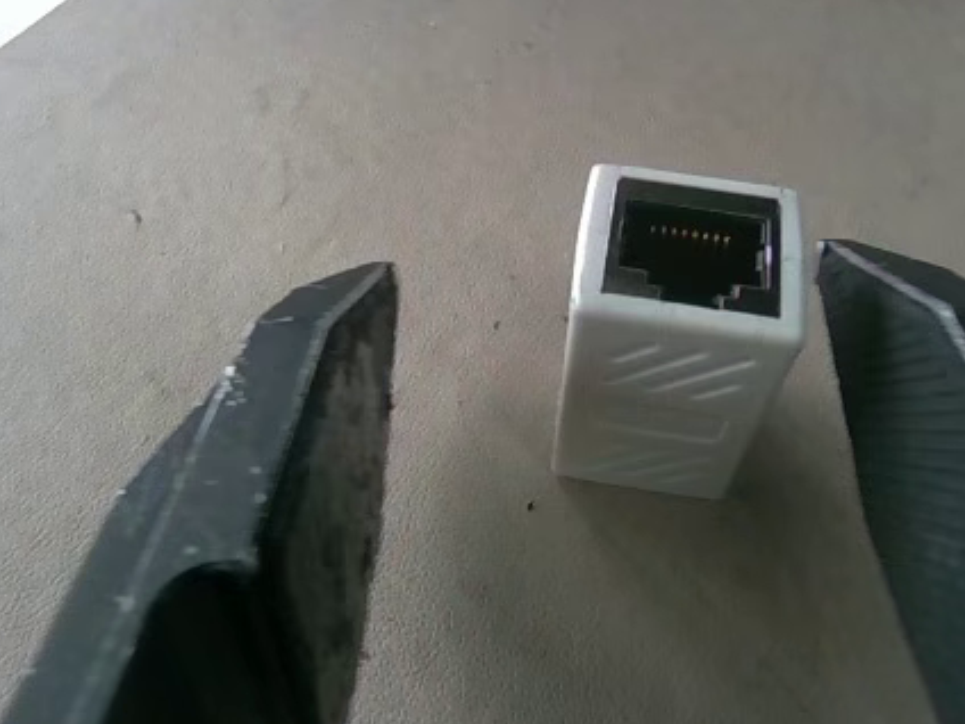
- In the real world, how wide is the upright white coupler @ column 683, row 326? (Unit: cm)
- Just about 2.1 centimeters.
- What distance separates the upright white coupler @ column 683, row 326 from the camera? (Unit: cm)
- The upright white coupler @ column 683, row 326 sits about 7.8 centimeters away.
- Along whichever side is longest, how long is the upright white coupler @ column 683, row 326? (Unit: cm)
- Maybe 3.6 centimeters.
